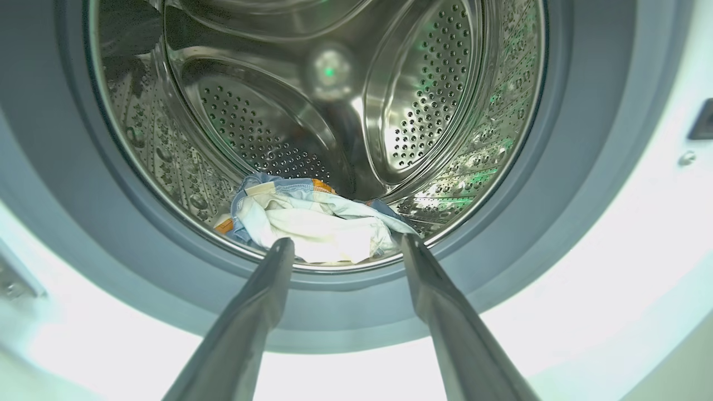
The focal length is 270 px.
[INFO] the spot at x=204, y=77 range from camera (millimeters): 377
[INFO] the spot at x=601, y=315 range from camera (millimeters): 187
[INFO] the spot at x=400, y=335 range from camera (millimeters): 199
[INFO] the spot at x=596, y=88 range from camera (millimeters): 128
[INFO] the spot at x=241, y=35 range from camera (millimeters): 360
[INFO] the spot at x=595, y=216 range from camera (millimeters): 153
